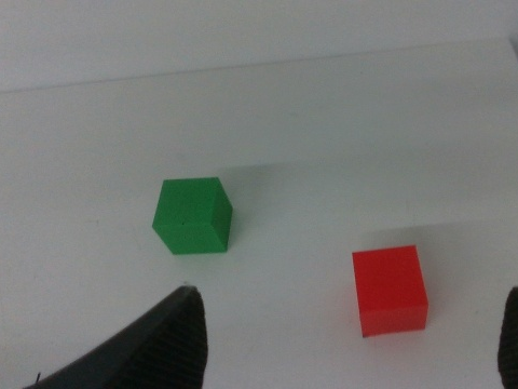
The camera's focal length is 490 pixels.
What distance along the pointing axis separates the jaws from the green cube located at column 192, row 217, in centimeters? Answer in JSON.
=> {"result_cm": 27.8}
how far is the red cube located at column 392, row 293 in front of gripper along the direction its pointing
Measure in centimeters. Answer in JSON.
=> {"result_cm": 20.6}
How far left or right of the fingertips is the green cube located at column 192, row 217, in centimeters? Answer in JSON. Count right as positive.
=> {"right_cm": -12.0}
